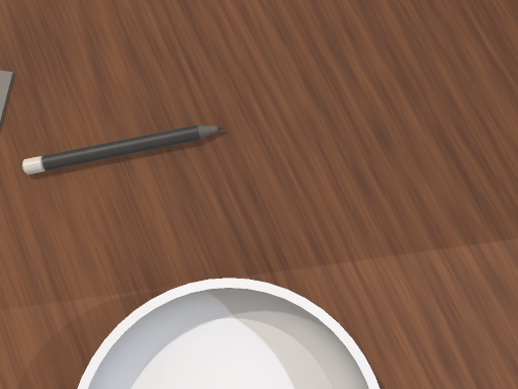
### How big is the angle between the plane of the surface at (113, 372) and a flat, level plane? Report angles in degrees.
About 58 degrees

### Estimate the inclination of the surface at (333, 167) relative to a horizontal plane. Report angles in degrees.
About 0 degrees

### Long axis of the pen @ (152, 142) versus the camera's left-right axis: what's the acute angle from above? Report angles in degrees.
About 12 degrees

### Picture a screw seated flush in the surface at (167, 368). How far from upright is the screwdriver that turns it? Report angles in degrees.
About 0 degrees

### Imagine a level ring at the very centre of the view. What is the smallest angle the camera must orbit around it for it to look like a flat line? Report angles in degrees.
About 78 degrees

